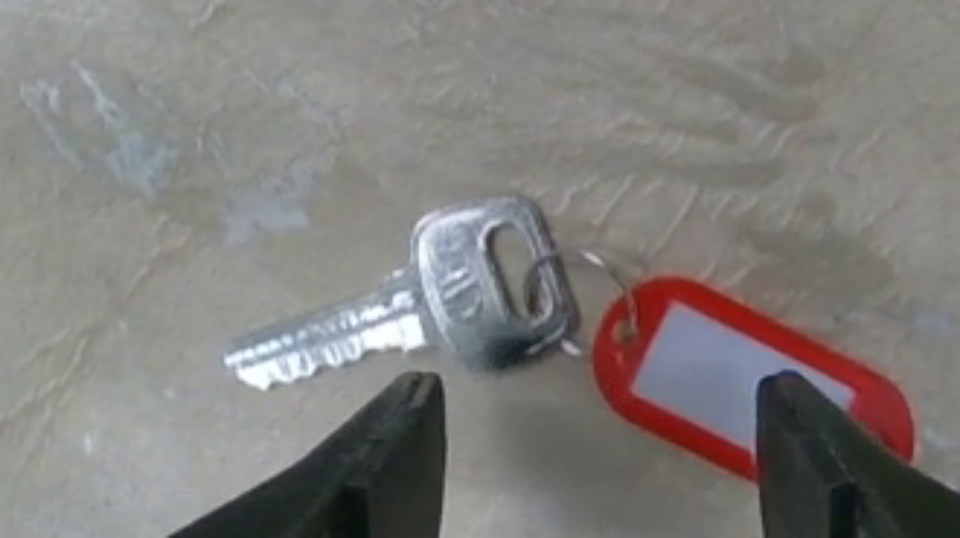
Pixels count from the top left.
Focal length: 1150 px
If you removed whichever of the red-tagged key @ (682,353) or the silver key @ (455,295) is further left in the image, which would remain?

The red-tagged key.

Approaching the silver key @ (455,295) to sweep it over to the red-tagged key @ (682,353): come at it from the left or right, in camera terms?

Left.

